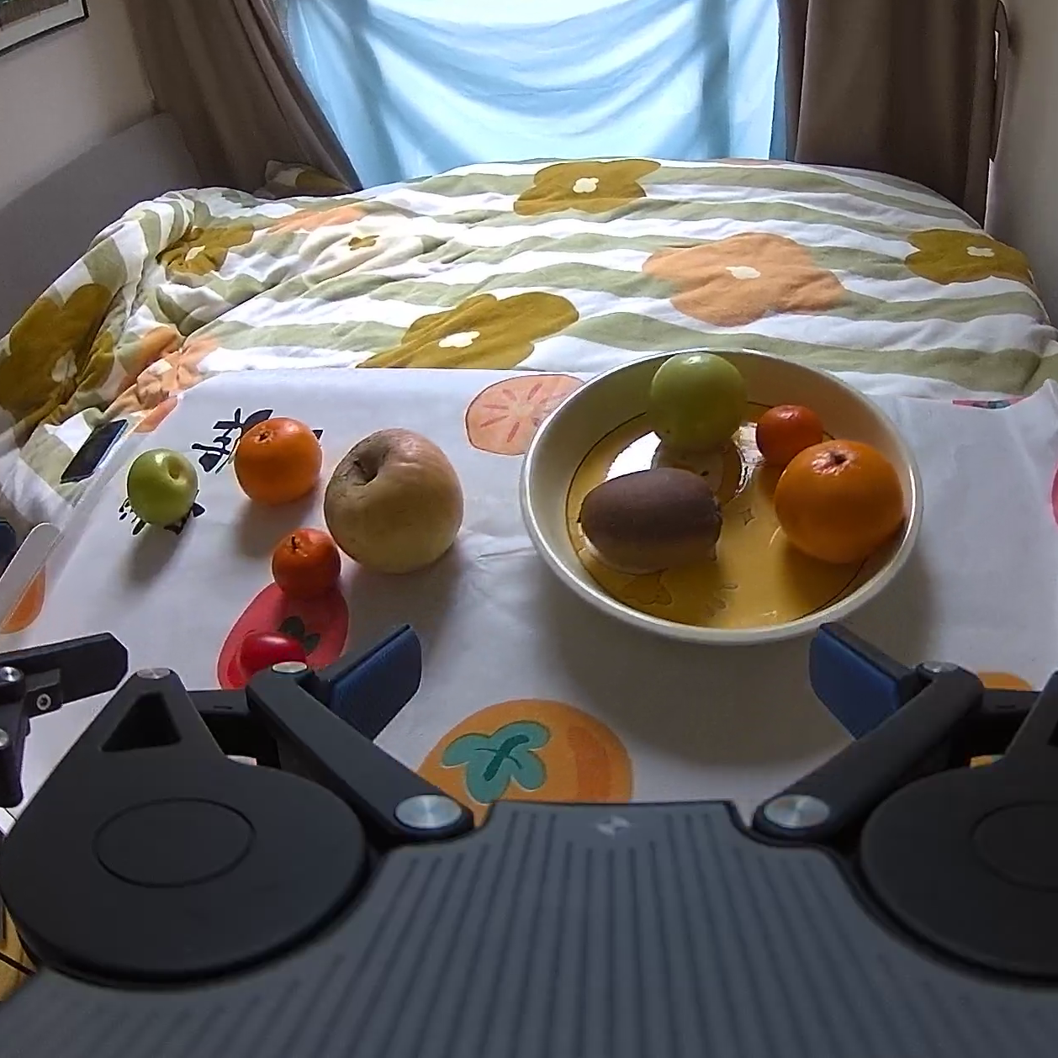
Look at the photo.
**If a strip of tape covers one side edge of the picture far enough to hide the green apple at x=160, y=483 but not the kiwi at x=650, y=521, which edge is it on: left or right? Format: JSON**
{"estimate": "left"}

**If I want to set a napkin beside the kiwi at x=650, y=521 on the side facing the green apple at x=160, y=483, which side of the kiwi at x=650, y=521 is that in the image, left or right? Format: JSON**
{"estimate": "left"}

